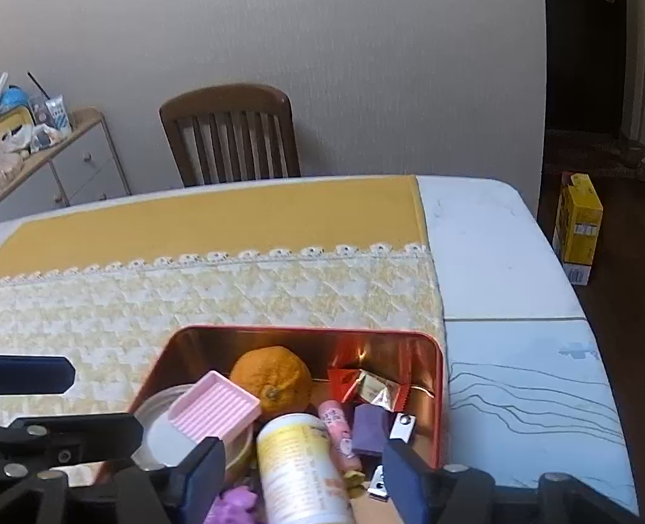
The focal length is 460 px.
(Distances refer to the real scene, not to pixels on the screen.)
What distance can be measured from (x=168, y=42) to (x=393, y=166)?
2.421 feet

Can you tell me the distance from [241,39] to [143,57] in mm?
294

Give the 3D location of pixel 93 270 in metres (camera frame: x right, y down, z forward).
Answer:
(-0.283, 0.003, 0.529)

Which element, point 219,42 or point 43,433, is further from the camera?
point 219,42

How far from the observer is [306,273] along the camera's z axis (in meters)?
0.45

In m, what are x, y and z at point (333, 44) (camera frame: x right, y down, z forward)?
(0.033, -0.585, 1.145)

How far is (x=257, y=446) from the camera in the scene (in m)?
0.26

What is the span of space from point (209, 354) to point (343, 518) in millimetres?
165

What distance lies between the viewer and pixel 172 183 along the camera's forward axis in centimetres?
142.9

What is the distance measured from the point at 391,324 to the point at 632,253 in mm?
1755

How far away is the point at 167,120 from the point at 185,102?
88 millimetres

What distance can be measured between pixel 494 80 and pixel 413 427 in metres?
1.14

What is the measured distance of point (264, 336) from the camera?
306 millimetres

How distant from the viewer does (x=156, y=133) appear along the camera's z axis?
1.33m

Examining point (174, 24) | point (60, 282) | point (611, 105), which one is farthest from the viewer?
point (611, 105)

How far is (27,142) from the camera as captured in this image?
3.554 ft

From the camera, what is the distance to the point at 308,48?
3.792 feet

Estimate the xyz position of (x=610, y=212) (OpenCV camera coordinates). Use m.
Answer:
(1.350, -0.285, 1.885)

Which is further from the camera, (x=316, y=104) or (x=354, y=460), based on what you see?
(x=316, y=104)

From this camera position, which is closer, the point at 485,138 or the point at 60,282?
the point at 60,282

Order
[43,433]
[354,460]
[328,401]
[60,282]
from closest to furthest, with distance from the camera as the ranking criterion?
[43,433], [354,460], [328,401], [60,282]

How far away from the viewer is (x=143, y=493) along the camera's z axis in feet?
0.24

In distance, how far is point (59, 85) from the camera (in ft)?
4.05
